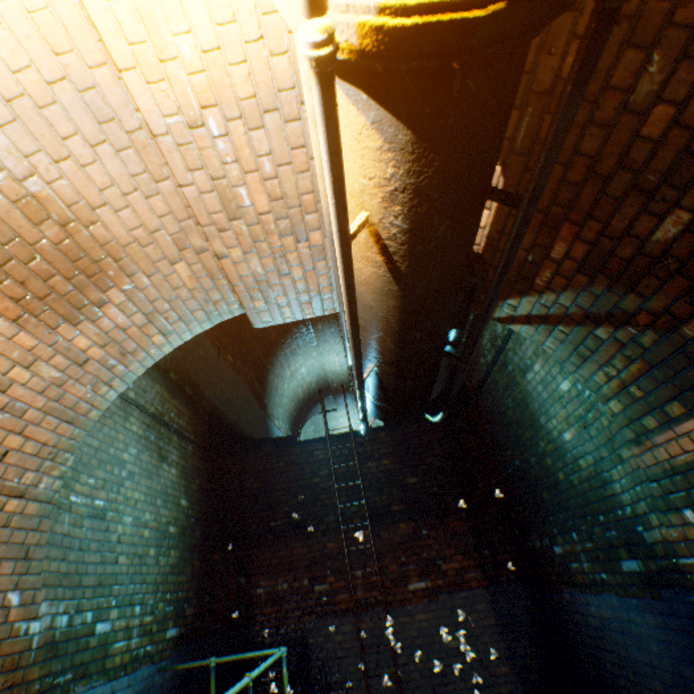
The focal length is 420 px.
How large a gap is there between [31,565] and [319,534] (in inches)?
185

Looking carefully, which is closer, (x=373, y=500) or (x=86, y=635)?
(x=86, y=635)

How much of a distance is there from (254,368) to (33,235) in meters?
9.86

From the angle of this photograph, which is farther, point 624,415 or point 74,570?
point 74,570

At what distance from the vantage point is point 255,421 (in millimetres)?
11296

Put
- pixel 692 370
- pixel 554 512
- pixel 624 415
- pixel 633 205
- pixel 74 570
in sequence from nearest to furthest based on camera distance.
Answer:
pixel 633 205 → pixel 692 370 → pixel 624 415 → pixel 74 570 → pixel 554 512

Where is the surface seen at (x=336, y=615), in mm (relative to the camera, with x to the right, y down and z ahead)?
(-185, 4014, 6488)

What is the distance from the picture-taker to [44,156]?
1887 mm

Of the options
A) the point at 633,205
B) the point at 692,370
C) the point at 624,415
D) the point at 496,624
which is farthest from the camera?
the point at 496,624

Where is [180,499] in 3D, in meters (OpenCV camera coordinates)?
(-2.34, 2.12, 5.82)

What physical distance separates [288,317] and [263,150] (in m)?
1.64

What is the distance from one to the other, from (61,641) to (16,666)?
1.64ft

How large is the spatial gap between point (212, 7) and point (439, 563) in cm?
720

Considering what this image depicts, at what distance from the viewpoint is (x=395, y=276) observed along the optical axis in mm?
1373

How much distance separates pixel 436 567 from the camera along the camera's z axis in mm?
6700

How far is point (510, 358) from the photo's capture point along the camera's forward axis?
527cm

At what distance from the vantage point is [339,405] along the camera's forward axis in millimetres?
20236

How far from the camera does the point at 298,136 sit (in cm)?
212

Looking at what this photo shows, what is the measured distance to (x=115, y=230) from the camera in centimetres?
238

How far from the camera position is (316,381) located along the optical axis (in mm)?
17243

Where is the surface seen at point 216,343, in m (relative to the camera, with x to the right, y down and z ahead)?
(-2.81, -0.09, 8.83)

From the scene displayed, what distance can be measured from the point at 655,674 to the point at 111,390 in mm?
4934

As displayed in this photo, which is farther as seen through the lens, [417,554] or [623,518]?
[417,554]
